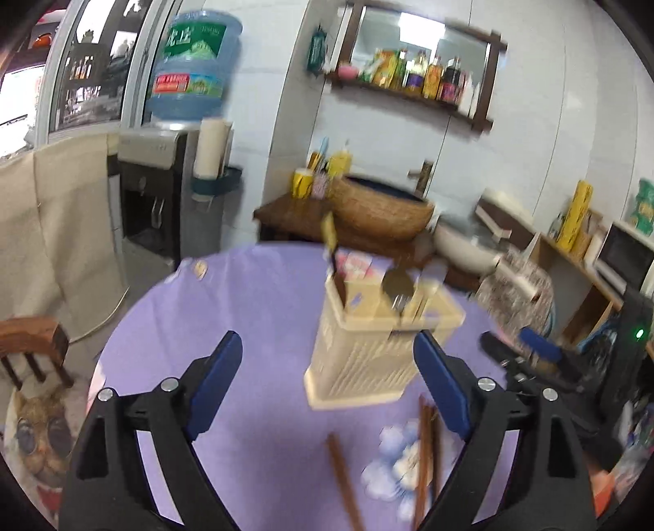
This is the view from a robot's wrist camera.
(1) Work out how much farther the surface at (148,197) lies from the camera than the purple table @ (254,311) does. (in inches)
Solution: 10.0 inches
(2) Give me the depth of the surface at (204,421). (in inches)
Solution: 2.7 inches
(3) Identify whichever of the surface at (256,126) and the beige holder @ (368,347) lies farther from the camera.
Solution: The surface at (256,126)
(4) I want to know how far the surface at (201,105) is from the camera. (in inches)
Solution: 23.0 inches
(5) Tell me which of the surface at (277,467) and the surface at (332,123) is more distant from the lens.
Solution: The surface at (332,123)
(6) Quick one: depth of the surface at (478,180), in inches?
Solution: 38.1 inches
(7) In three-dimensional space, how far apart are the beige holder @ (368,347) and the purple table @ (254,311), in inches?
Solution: 9.1 inches
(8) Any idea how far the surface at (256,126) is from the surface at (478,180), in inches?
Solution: 38.1 inches
